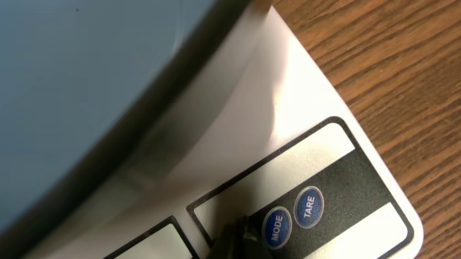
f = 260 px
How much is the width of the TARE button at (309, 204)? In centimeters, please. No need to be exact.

Around 1cm across.

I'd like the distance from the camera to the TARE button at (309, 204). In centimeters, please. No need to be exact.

Maybe 10cm.

